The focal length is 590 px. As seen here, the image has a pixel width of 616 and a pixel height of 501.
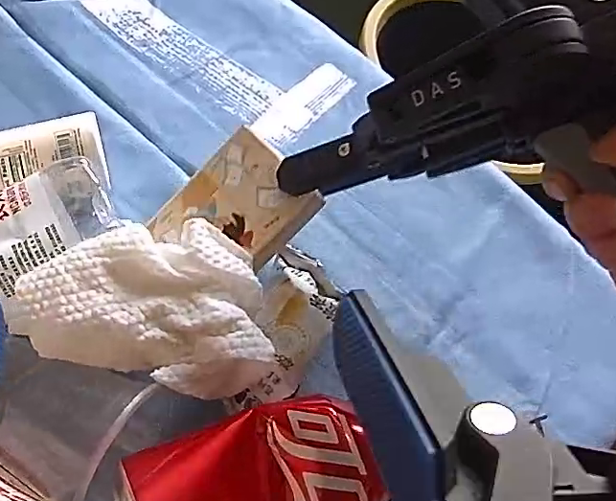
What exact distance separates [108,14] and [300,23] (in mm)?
144

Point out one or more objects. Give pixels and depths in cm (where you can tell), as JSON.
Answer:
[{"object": "clear plastic cup", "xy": [68, 428]}, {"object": "yellow-rimmed bin", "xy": [422, 26], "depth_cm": 56.5}, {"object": "crushed red cola can", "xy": [255, 495], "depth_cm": 22.6}, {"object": "box", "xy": [240, 198], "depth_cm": 27.3}, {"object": "white pill bottle", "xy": [30, 146], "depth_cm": 28.3}, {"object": "white paper towel", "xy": [145, 308], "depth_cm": 23.4}]

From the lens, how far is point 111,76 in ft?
1.207

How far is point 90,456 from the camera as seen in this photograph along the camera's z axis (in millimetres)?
203

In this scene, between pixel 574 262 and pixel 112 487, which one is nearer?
pixel 112 487

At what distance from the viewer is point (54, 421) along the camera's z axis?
8.49 inches

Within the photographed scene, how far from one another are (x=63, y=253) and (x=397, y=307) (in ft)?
0.605

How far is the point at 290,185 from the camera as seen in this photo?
0.264m

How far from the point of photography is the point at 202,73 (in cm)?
38.2

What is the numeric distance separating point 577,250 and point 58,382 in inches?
12.72

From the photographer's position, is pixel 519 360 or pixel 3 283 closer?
pixel 3 283

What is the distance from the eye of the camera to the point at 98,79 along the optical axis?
14.37 inches

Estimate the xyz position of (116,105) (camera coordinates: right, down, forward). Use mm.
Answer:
(-123, -93, 359)

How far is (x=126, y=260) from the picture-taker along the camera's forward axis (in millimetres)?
234

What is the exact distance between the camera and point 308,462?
23.3cm

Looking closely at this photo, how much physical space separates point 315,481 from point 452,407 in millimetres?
153

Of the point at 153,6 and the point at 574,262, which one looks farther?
the point at 153,6

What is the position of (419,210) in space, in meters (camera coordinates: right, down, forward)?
(0.069, -0.023, 0.363)
